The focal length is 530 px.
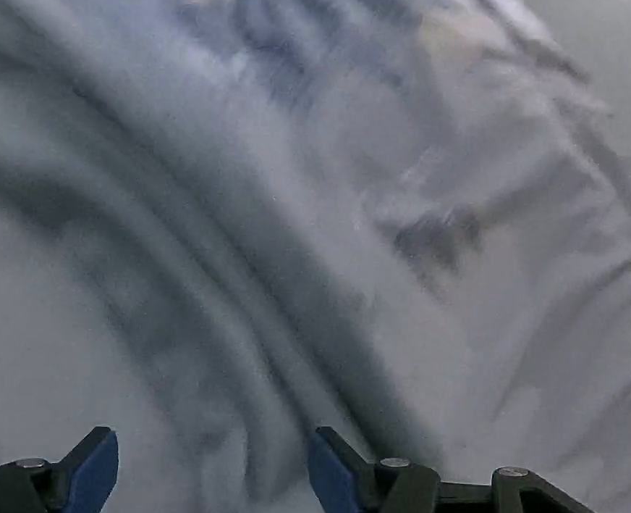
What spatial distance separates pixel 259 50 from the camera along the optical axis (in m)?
0.51

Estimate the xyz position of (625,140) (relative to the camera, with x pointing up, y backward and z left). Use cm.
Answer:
(20.3, -79.9, -53.4)

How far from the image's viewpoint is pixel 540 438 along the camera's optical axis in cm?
47.3

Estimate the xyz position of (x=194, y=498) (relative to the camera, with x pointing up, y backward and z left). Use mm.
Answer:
(-103, -211, 50)

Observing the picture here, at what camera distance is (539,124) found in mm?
596

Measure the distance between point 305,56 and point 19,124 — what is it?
335 mm

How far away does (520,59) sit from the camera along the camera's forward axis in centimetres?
66.3

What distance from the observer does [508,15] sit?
0.75 m

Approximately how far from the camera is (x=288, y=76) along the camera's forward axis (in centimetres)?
50.5

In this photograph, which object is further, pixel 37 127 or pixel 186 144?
pixel 186 144

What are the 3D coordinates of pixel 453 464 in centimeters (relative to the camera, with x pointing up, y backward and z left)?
(-14.8, -36.9, -10.6)

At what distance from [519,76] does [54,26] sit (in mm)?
531

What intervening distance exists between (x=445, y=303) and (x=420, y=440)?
16.1cm

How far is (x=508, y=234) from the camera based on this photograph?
21.41 inches

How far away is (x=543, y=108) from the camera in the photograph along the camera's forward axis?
24.25 inches

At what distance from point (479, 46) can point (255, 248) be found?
44.0cm

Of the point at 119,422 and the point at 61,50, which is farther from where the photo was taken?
the point at 61,50

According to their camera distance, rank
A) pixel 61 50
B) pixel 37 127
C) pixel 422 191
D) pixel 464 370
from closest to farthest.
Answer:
pixel 37 127 < pixel 61 50 < pixel 464 370 < pixel 422 191

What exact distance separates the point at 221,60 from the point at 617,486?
60.3 cm

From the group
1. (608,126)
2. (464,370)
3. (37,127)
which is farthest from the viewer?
(608,126)

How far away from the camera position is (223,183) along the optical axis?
0.36m

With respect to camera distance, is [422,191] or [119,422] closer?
[119,422]

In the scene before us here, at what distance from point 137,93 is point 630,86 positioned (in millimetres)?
936
